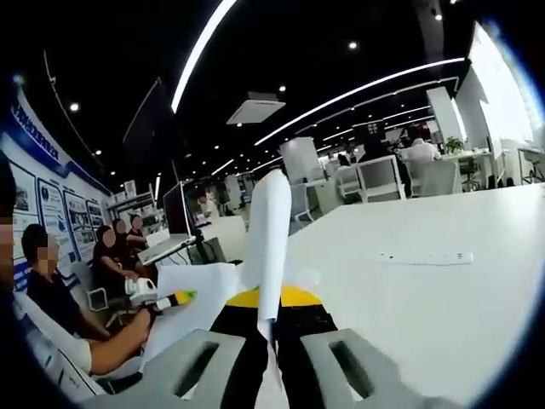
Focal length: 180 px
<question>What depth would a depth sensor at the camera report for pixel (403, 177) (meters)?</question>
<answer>It's about 1.52 metres away.</answer>
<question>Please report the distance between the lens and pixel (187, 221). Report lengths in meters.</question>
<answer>0.69 metres or so.</answer>
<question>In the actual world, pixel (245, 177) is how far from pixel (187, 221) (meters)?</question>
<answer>They're about 4.93 metres apart.</answer>
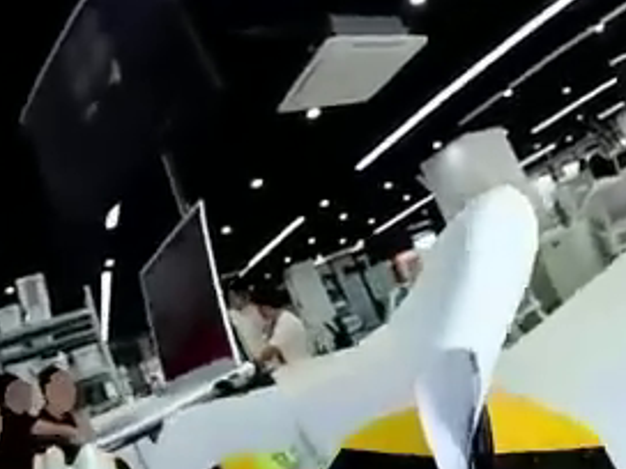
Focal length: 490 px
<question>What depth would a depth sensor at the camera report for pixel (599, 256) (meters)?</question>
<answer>It's about 3.12 metres away.</answer>
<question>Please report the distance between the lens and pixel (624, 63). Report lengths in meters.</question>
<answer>2.30 metres or so.</answer>
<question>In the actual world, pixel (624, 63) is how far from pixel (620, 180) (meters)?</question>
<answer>They're about 1.04 metres apart.</answer>
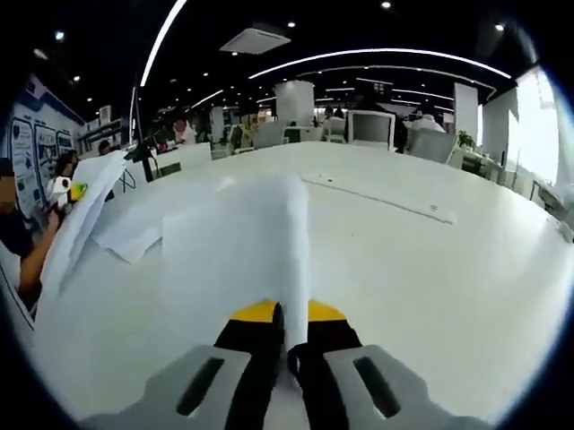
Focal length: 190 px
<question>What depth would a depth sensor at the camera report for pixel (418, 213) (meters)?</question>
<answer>It's about 0.23 metres away.</answer>
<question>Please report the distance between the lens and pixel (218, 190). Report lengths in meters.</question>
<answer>0.35 metres or so.</answer>
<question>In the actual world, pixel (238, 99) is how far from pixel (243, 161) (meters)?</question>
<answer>They're about 5.85 metres apart.</answer>
